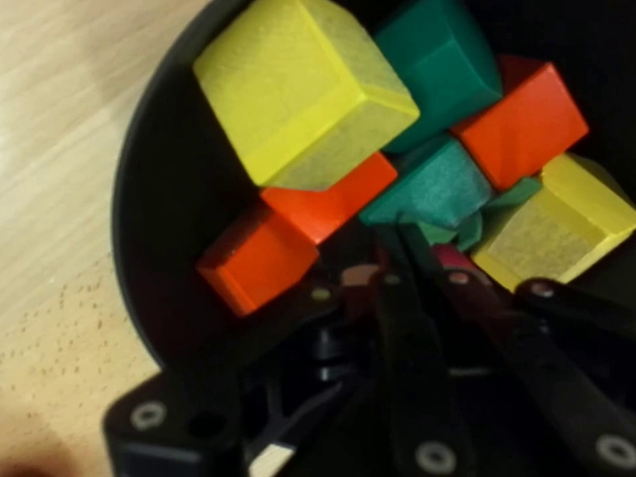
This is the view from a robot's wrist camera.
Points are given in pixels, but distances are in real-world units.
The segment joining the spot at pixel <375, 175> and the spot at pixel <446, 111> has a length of 2.9cm.
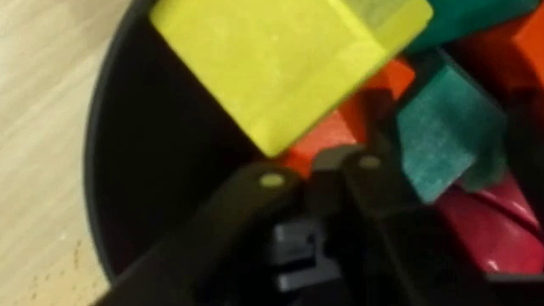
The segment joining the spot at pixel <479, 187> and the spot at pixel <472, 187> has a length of 0.2cm.
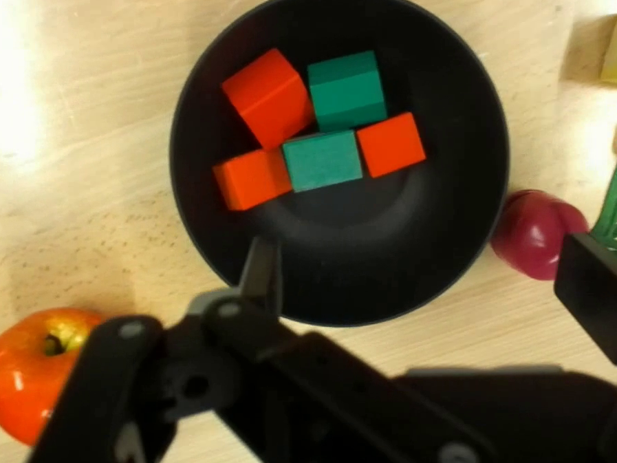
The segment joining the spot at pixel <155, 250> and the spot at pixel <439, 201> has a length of 18.6cm.
